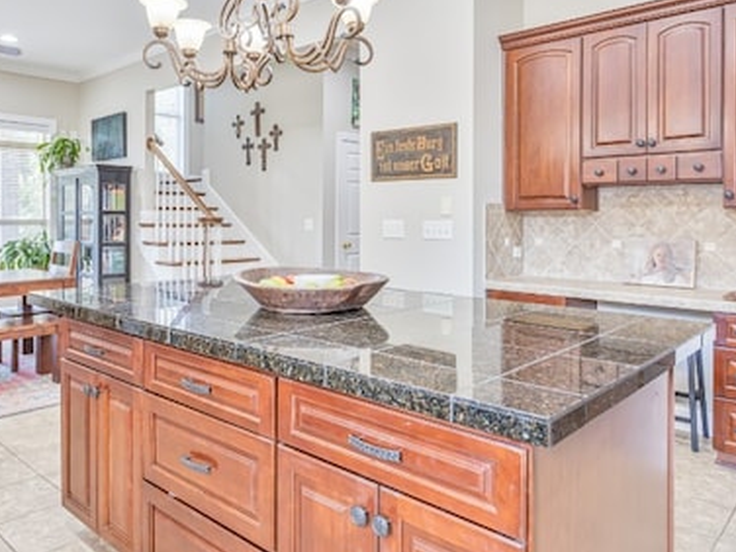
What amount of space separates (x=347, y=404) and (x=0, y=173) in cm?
676

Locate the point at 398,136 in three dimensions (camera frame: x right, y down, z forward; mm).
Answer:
(189, -946, 4175)

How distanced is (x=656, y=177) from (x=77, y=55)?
5.74m

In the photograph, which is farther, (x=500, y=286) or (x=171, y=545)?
(x=500, y=286)

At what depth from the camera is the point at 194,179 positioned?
7559 millimetres

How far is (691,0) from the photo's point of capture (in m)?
3.50

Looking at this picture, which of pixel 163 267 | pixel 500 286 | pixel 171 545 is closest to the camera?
pixel 171 545

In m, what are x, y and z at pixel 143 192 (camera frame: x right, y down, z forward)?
(-2.45, -0.90, 6.40)

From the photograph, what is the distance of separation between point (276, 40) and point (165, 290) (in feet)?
3.75

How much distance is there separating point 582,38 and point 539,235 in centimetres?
132

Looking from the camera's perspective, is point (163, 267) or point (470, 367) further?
point (163, 267)

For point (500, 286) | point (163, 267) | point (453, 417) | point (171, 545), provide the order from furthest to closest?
point (163, 267), point (500, 286), point (171, 545), point (453, 417)

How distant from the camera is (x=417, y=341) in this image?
1.69 metres

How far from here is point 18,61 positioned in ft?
21.0

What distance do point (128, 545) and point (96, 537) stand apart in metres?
0.44

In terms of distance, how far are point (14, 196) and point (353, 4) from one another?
232 inches

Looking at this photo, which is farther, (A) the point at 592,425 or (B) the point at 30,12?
(B) the point at 30,12

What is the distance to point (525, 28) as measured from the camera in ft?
14.2

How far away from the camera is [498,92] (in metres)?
4.11

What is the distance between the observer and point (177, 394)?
5.96 feet

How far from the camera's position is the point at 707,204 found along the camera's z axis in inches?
155

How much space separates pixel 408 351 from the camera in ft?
5.16

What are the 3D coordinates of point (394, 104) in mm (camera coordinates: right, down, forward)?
(166, -1167, 4194)
